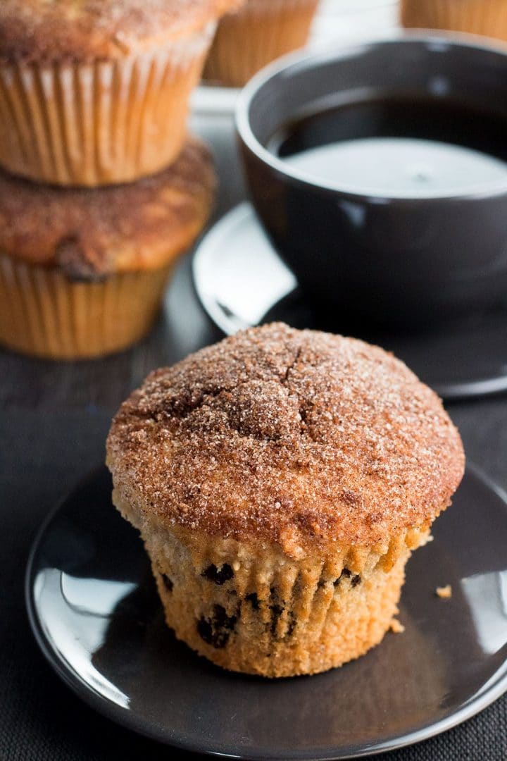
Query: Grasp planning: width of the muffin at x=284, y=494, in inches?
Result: It's about 2.9 in across.
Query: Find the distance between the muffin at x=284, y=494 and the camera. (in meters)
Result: It's about 0.295 m away.
